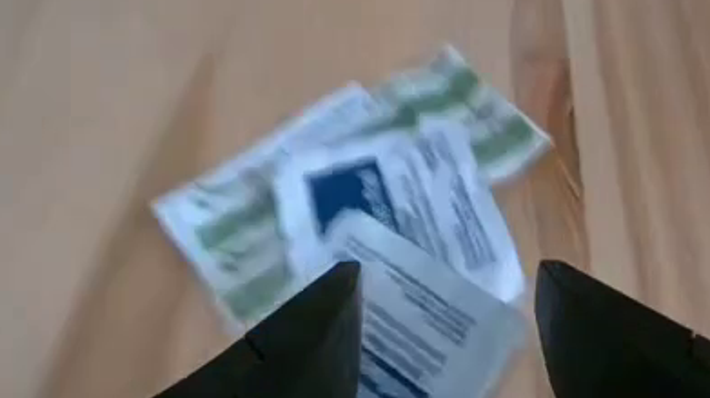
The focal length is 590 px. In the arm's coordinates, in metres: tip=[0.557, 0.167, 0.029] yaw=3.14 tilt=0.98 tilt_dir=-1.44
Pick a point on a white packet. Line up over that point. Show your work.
White packet: at (404, 179)
Where the gripper would land: (466, 316)
Gap right in the picture ≈ -0.013 m
Gap up in the picture ≈ 0.034 m
Picture right, in the arm's axes = (cos(yaw), sin(yaw)) = (cos(3.14), sin(3.14)) = (-1.000, 0.002)
Picture up, in the arm's axes = (-sin(yaw), cos(yaw)) = (-0.002, -1.000)
Move = gap right × picture right + gap up × picture up = -0.013 × (-1.000, 0.002) + 0.034 × (-0.002, -1.000) = (0.013, -0.034) m
Target = tip + move = (0.557, 0.167) + (0.013, -0.034) = (0.570, 0.133) m
Distance to move = √(0.013² + (-0.034)²) = 0.036 m
Lined up before moving (within 0.02 m)? 0.036 ≥ 0.02, so no
